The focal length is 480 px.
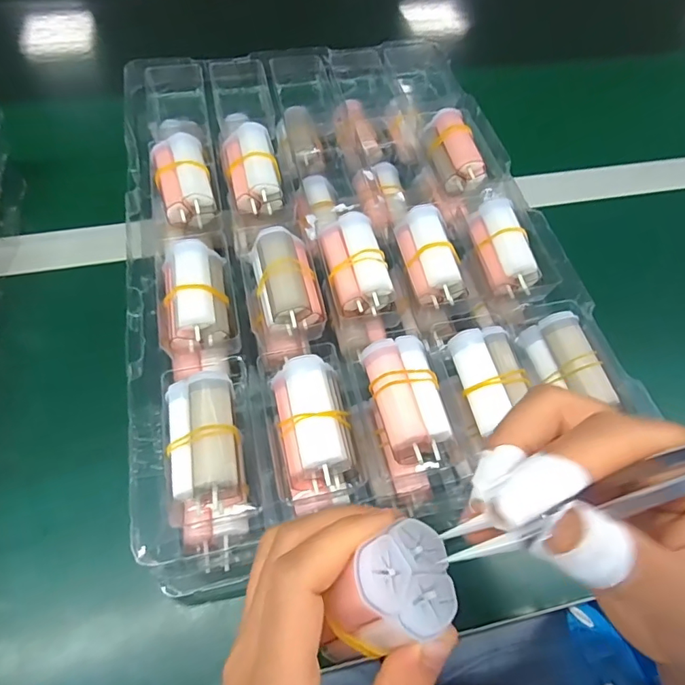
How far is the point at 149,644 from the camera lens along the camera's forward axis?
25.1 centimetres

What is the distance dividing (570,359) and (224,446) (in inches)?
7.79

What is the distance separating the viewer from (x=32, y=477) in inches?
12.03

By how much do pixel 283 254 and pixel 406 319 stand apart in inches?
3.83

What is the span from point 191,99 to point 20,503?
344mm

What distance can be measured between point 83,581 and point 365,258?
245 mm

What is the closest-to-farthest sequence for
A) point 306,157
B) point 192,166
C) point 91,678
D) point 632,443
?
point 632,443
point 91,678
point 192,166
point 306,157

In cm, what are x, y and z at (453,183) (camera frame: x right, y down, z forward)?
(8.3, -11.9, 35.8)

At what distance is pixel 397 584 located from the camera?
155 millimetres

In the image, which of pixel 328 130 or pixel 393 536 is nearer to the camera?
pixel 393 536

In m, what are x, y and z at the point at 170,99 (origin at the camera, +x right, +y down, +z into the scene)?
(-0.150, -0.211, 0.414)

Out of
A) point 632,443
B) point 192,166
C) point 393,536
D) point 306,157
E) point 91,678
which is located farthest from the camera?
point 306,157

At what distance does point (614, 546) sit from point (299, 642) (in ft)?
0.317

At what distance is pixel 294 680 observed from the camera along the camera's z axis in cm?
14.4

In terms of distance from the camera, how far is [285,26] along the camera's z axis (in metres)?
1.387

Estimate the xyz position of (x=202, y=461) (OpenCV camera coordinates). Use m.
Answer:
(-0.067, 0.057, 0.230)

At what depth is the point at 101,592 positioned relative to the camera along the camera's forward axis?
0.263 metres

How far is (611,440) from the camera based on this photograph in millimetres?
139

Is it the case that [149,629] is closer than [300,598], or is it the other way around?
[300,598]

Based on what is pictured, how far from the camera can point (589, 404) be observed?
172 millimetres

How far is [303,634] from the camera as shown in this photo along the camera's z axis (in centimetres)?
14.9

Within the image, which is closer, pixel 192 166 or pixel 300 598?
pixel 300 598

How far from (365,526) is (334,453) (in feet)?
0.220
